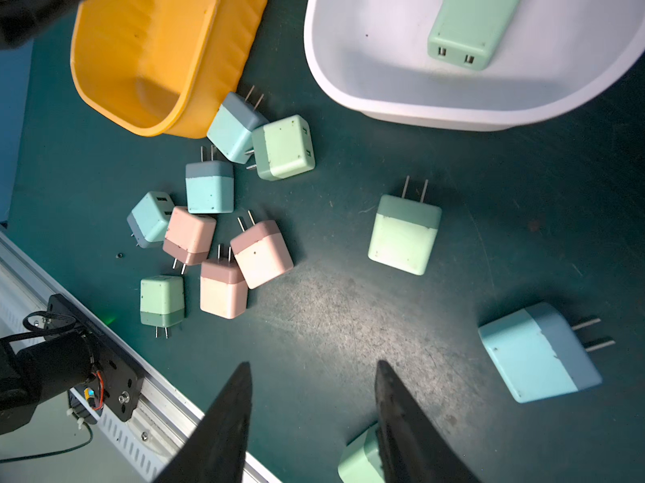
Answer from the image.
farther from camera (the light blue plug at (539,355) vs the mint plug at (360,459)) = the mint plug
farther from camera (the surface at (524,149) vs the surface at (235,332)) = the surface at (235,332)
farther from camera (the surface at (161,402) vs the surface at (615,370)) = the surface at (161,402)
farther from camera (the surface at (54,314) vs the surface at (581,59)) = the surface at (54,314)
